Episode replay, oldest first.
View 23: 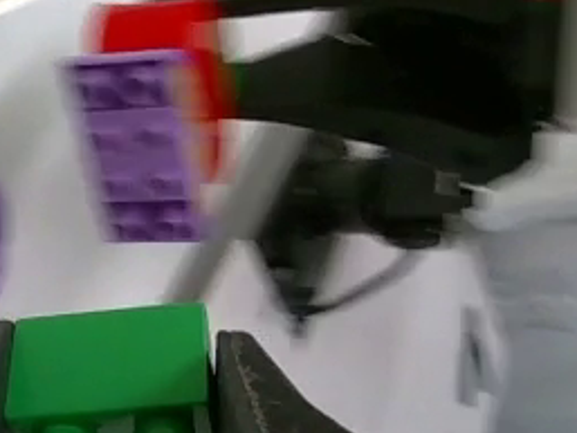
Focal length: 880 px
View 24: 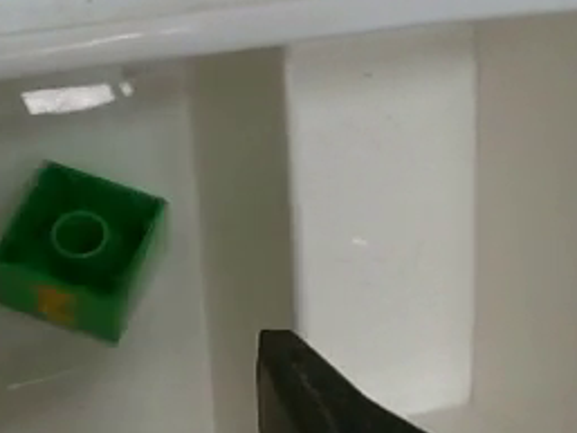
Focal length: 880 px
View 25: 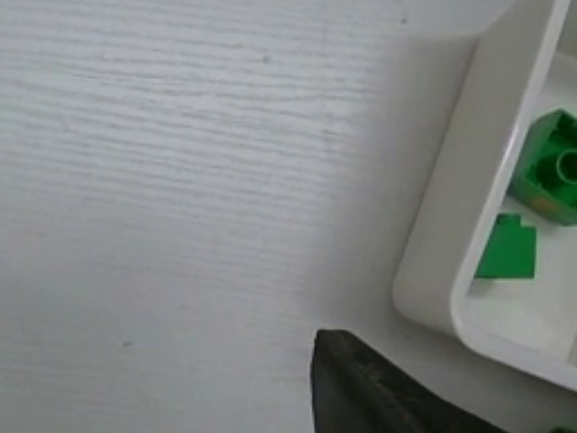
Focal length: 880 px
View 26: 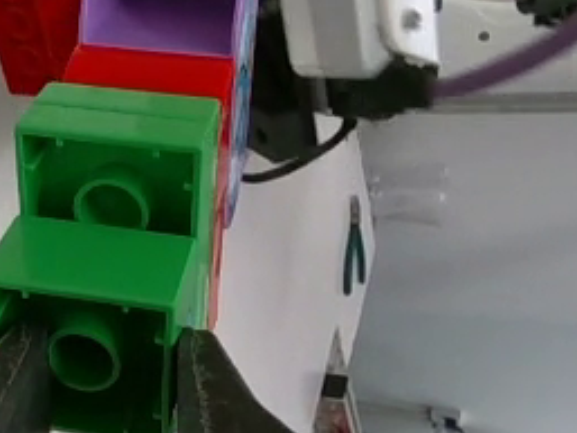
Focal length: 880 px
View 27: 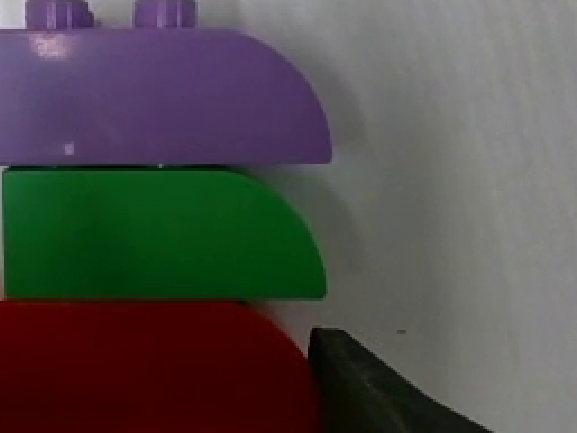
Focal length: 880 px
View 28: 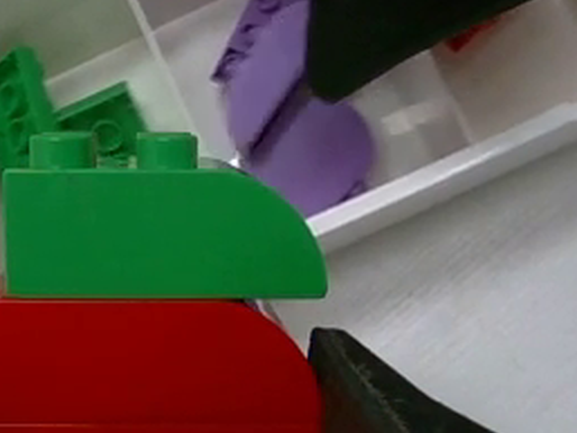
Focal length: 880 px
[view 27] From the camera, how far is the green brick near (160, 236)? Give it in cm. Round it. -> 13 cm or so.
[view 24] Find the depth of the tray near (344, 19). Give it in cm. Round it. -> 15 cm, roughly.
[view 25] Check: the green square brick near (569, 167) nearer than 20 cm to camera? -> no
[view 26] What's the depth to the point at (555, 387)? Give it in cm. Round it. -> Roughly 244 cm.
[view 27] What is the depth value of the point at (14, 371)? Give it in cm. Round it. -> The point at (14, 371) sits about 13 cm away.
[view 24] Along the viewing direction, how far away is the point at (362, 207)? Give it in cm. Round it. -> It's about 26 cm away.
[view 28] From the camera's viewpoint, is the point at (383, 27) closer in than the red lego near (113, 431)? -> no
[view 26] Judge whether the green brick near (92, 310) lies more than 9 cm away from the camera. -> yes
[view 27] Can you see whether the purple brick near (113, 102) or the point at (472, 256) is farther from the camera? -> The point at (472, 256) is farther.
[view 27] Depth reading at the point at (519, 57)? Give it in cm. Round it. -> It's 17 cm away.
